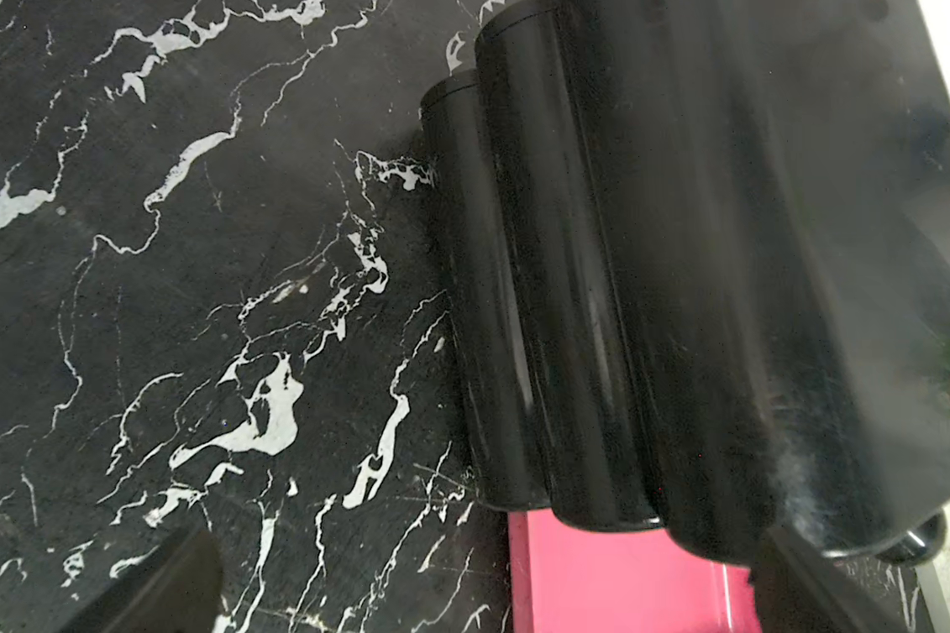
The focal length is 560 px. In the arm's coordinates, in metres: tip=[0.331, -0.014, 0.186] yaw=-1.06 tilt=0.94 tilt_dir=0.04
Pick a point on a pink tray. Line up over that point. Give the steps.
Pink tray: at (637, 631)
Spot straight below the gripper: (271, 496)
Error right in the picture: about 0.195 m
Error up in the picture: about -0.070 m
Picture right, in the arm's axes = (cos(yaw), sin(yaw)) = (cos(-1.06), sin(-1.06)) = (0.489, -0.872)
Picture up, in the arm's axes = (-sin(yaw), cos(yaw)) = (0.872, 0.489)
Move = error right * picture right + error up * picture up = 0.195 * (0.489, -0.872) + (-0.070) * (0.872, 0.489) = (0.034, -0.204) m
New position = tip + move = (0.331, -0.014) + (0.034, -0.204) = (0.365, -0.218) m
Length of the move = sqrt(0.034^2 + (-0.204)^2) = 0.207 m
Lined up before the move (within 0.02 m)? 0.207 >= 0.02, so no
